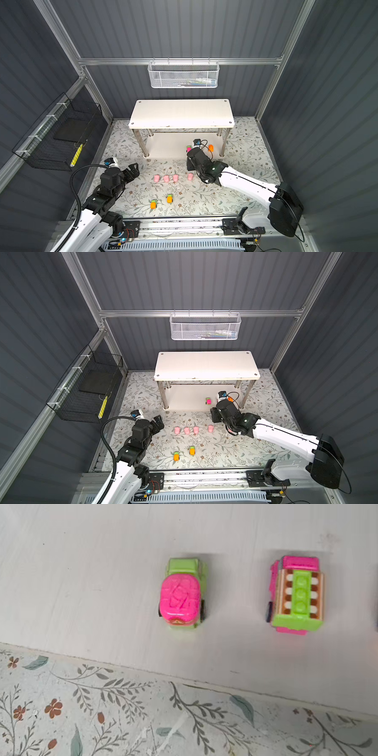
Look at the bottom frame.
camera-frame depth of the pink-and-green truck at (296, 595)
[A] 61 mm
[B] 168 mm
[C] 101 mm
[B] 168 mm
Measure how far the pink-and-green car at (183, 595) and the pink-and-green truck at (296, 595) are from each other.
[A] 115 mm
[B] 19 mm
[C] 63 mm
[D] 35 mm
[C] 63 mm
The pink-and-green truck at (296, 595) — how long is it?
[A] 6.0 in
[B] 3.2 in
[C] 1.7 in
[C] 1.7 in
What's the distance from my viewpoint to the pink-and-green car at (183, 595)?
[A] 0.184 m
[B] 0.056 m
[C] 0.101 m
[A] 0.184 m
